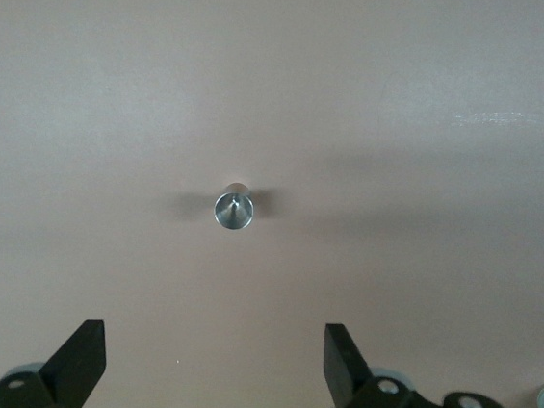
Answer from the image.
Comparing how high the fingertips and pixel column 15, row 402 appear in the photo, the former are higher.
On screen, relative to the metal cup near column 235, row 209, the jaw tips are lower.
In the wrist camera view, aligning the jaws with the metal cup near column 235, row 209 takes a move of 0.2in to the right and 1.0in up.
